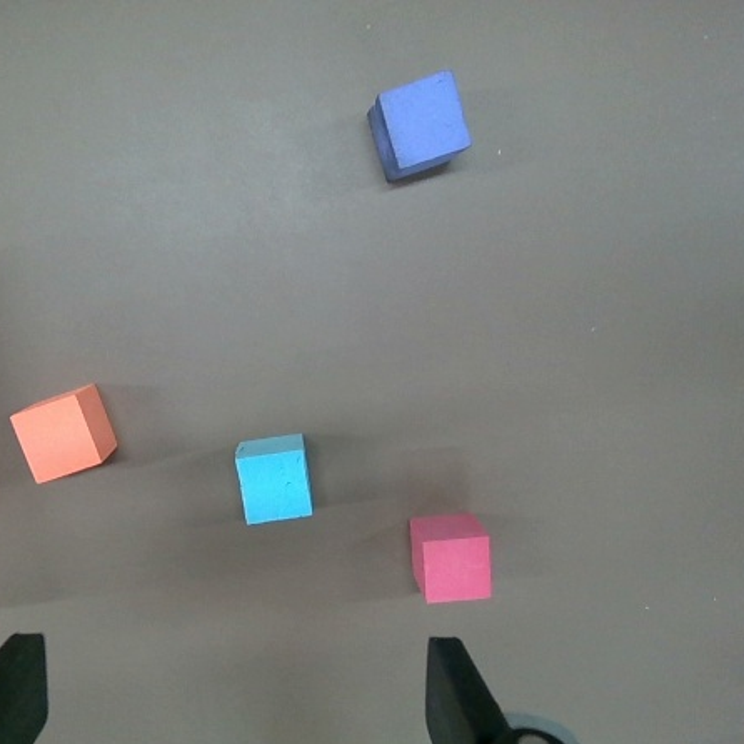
Of the orange block near (x=65, y=434) or the blue block near (x=417, y=117), which would a right-moving sweep hit last? -> the blue block
Would a hand coming straight in from the left edge of the frame pass the orange block near (x=65, y=434)'s horizontal position before reaching the blue block near (x=417, y=117)'s? -> yes
